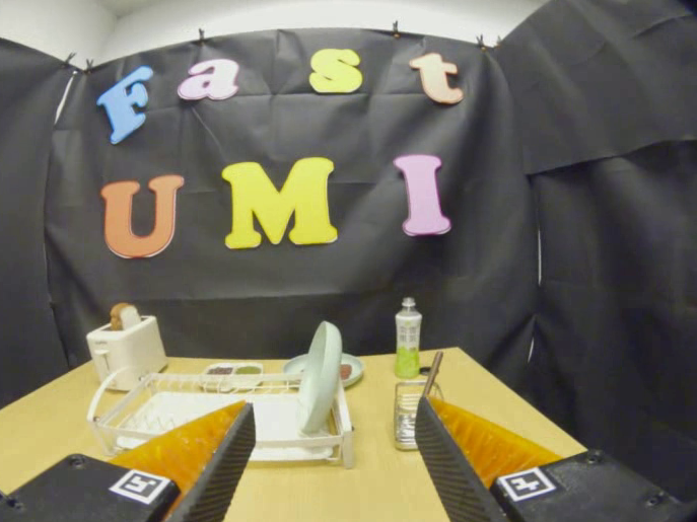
<question>Where in the image can you see a bottle? Answer in JSON.</question>
<answer>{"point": [407, 340]}</answer>
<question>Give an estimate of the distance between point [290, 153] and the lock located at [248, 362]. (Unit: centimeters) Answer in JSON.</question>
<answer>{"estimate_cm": null}</answer>
<question>Where in the image can you see the dish rack? Answer in JSON.</question>
<answer>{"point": [129, 415]}</answer>
